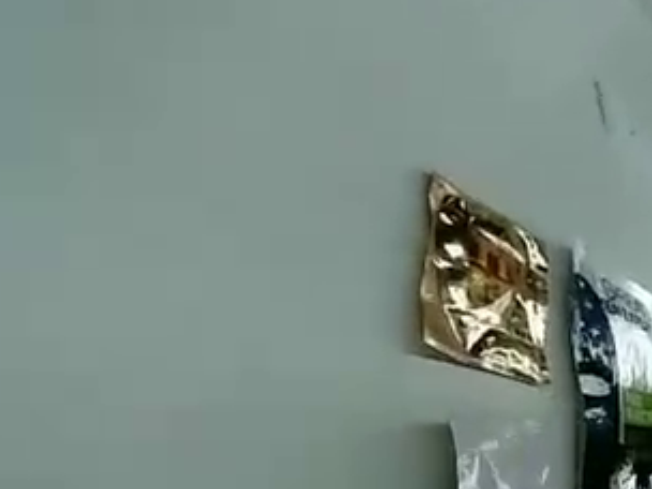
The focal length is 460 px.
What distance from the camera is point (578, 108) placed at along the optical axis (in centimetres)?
25.3

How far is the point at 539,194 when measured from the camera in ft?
0.620

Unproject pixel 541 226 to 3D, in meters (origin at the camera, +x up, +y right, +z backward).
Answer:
(0.011, 0.091, -0.180)

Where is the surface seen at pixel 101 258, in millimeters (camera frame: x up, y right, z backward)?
(0, -52, -95)

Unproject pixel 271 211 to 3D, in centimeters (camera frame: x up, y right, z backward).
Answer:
(0.9, -1.5, -12.0)

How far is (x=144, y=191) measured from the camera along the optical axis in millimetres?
106

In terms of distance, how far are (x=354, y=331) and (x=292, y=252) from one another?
0.088 ft

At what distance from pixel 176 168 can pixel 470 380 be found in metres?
0.106

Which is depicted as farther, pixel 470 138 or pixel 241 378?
pixel 470 138

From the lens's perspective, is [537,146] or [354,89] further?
[537,146]

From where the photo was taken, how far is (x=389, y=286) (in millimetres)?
129

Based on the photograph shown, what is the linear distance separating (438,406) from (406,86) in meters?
0.118

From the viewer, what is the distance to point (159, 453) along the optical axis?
8.5cm

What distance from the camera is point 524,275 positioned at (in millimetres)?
158

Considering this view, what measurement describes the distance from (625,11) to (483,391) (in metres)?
0.712

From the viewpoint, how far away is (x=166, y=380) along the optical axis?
0.092 m

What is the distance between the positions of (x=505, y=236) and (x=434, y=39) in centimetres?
10.0

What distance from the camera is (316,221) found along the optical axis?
12.6 cm

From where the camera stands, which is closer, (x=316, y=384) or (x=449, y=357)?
(x=316, y=384)

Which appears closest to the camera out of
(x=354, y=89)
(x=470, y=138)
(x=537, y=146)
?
(x=354, y=89)

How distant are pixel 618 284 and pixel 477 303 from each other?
0.113m

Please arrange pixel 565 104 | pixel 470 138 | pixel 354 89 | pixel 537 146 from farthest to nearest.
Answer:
pixel 565 104
pixel 537 146
pixel 470 138
pixel 354 89

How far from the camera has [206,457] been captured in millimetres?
89
